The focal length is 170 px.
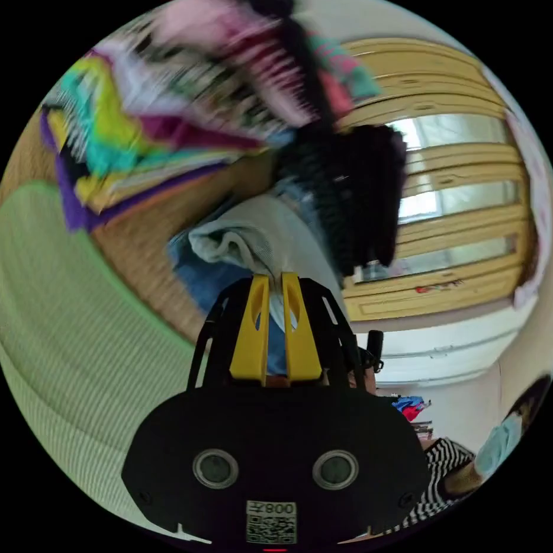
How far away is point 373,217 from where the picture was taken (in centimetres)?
55.6

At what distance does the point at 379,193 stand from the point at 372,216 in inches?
3.70

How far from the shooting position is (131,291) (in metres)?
0.231

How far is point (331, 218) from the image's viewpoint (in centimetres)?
56.2

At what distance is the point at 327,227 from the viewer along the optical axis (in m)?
0.584

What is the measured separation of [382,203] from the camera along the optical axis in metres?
0.521

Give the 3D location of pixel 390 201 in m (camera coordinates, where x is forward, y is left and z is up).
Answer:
(0.511, -0.435, 0.292)

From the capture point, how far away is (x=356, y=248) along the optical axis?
63.4cm

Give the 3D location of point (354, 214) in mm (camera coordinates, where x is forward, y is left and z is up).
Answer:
(553, -288, 232)

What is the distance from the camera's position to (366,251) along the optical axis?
2.105 feet

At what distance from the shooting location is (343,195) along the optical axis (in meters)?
0.515

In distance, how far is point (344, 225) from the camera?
573 millimetres

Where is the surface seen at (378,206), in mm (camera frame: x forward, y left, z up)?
(530, -384, 265)
